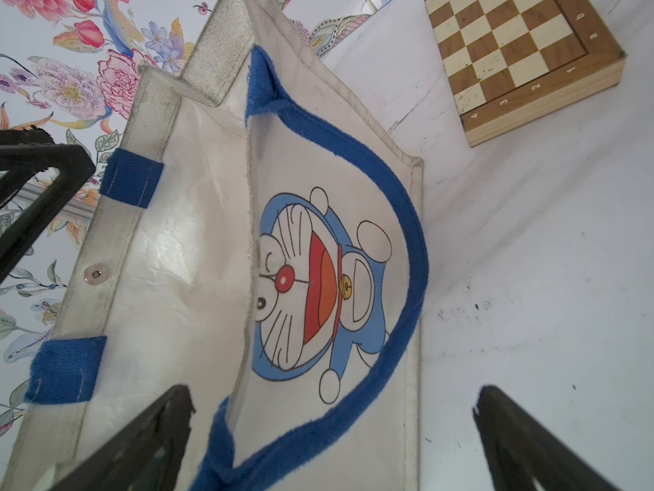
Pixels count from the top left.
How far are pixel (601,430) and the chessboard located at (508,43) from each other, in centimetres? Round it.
approx. 31 centimetres
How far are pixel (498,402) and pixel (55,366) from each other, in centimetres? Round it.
approx. 26 centimetres
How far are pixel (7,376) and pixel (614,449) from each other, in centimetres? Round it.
approx. 100 centimetres
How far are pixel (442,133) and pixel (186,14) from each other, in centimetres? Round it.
approx. 46 centimetres
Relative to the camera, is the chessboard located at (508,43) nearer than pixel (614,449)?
no
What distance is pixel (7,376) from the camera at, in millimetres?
approx. 651 millimetres
